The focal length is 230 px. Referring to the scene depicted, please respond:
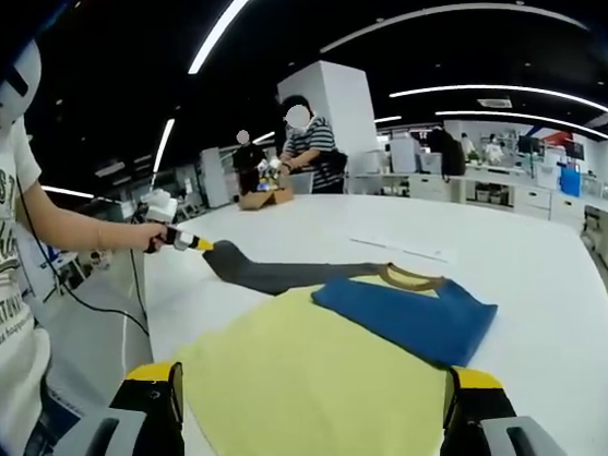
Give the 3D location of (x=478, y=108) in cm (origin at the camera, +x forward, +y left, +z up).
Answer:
(397.4, -424.5, 320.3)

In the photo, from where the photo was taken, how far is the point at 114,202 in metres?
4.441

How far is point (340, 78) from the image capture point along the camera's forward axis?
2839mm

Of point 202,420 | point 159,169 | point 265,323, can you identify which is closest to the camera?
point 202,420

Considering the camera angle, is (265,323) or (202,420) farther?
(265,323)

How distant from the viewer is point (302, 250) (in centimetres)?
63.8

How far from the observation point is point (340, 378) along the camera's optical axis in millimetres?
215

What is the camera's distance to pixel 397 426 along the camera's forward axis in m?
0.139

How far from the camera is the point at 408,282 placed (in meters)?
0.380

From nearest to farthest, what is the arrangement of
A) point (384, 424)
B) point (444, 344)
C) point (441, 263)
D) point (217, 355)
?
point (384, 424), point (444, 344), point (217, 355), point (441, 263)

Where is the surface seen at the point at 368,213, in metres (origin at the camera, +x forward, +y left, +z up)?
(0.908, -0.258, 0.063)

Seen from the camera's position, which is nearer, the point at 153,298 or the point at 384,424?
the point at 384,424

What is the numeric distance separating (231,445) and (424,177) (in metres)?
2.548

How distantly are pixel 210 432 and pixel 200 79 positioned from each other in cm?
414.1

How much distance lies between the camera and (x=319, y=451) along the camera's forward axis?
134 mm

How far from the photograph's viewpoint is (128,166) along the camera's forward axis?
4549 mm

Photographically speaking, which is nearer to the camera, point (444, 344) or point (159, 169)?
point (444, 344)

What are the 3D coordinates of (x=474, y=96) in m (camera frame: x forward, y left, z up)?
(3.861, -4.083, 3.465)

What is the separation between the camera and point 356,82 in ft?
9.973

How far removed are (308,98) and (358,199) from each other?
2.502 metres

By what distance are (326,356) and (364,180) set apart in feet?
9.856

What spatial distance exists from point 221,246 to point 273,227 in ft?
1.373

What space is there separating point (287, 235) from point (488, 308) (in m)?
0.656
